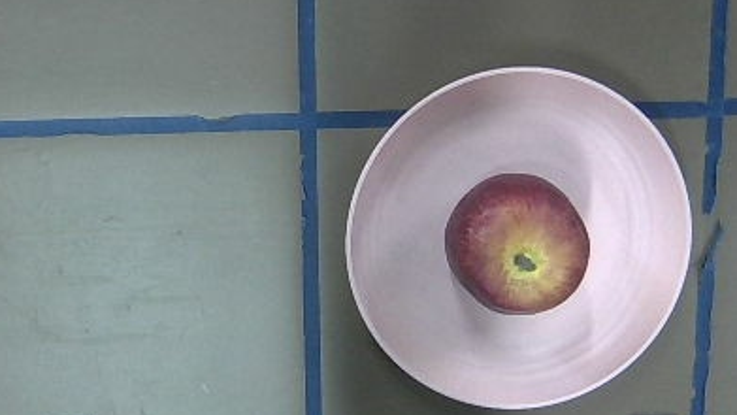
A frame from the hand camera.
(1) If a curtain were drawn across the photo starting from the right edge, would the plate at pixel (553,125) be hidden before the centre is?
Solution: yes
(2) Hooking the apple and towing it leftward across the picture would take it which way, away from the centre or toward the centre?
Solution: toward the centre
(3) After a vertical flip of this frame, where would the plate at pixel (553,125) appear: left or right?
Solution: right
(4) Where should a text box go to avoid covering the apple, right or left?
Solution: left
